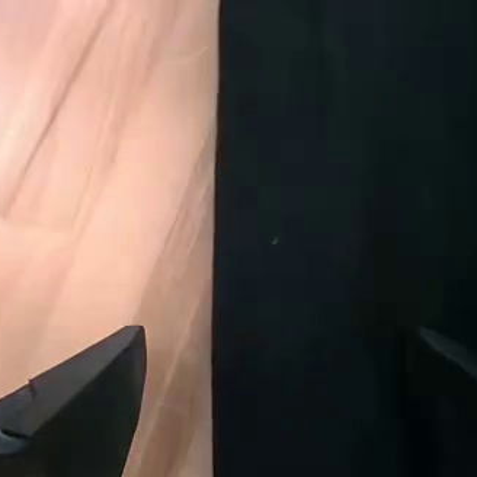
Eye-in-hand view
In the gripper's camera frame, the direction toward the fabric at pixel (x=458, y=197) is up.
Aligning the TCP with the fabric requires a shift to the right.
In the pointing direction, the distance still to close between the jaws and the fabric is 2.2 cm.
